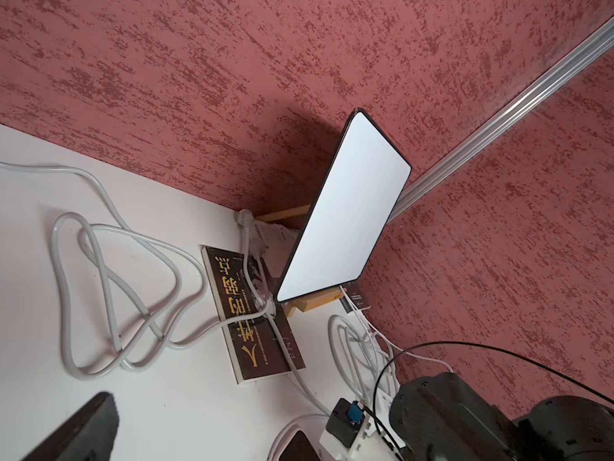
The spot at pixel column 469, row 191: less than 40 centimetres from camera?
no
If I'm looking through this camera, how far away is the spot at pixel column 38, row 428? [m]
0.211
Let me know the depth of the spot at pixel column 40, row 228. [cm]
30.1
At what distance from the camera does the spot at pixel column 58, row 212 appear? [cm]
32.9
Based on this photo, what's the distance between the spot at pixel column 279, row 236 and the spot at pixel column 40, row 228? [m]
0.478
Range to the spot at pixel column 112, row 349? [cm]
29.0
